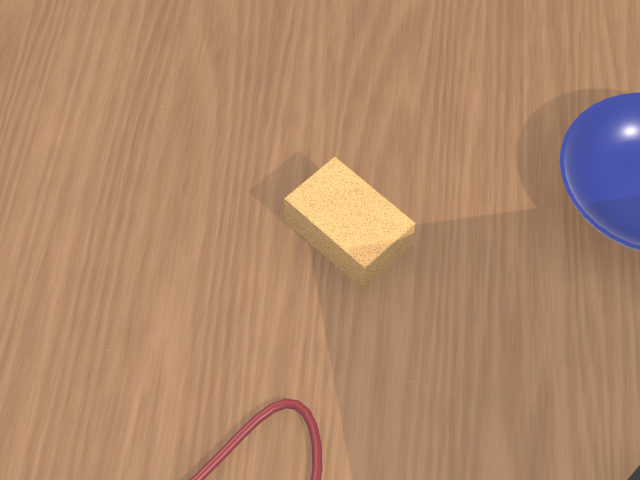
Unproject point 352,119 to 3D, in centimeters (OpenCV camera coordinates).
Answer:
(2.3, -8.6, 76.4)

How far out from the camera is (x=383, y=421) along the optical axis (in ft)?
2.14

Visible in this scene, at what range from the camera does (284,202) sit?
2.294ft

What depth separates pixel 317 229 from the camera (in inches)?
27.05

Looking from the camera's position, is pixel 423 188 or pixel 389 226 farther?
pixel 423 188

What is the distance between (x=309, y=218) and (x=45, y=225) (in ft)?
0.59

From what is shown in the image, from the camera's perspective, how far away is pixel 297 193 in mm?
696

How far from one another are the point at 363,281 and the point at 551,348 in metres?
0.13

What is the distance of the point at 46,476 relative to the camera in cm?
63.2

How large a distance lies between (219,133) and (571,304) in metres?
0.27

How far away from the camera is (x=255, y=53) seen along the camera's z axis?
793mm

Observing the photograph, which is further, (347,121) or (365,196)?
(347,121)

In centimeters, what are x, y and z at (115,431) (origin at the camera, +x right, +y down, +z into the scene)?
(-12.3, 11.5, 64.6)

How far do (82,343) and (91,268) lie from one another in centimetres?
5.4

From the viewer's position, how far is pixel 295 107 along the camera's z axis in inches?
30.26

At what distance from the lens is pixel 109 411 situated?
0.65 m
